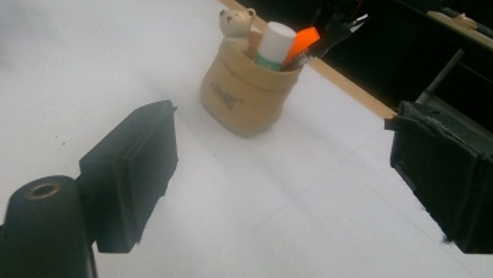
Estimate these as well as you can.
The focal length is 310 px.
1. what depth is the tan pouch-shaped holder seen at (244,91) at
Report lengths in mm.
266 mm
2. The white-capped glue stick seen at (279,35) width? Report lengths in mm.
24 mm
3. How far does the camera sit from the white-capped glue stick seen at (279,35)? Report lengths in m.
0.245 m
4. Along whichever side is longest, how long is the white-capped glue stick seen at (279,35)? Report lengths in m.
0.037 m
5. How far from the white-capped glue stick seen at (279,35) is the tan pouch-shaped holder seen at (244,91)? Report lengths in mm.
56 mm
